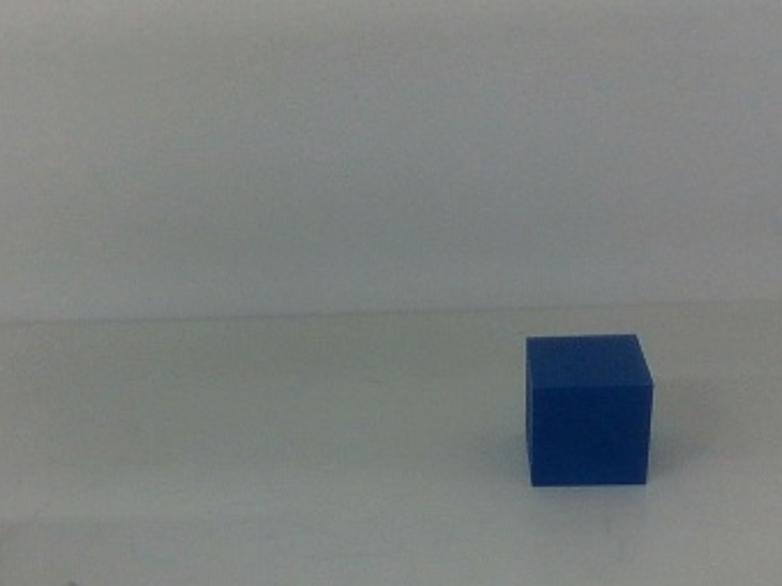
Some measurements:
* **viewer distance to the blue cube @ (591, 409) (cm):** 43.4
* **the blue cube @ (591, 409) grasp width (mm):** 51
